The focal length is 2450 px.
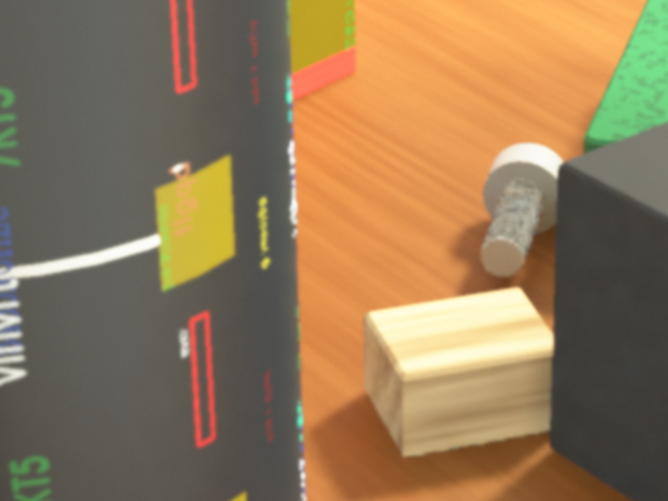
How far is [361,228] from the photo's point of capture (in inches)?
22.46

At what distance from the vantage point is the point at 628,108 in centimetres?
55.4

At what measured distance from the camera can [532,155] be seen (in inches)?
22.03

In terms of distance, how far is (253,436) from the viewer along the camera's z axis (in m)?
0.352

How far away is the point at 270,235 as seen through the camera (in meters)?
0.343

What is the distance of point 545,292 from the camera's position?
0.543m
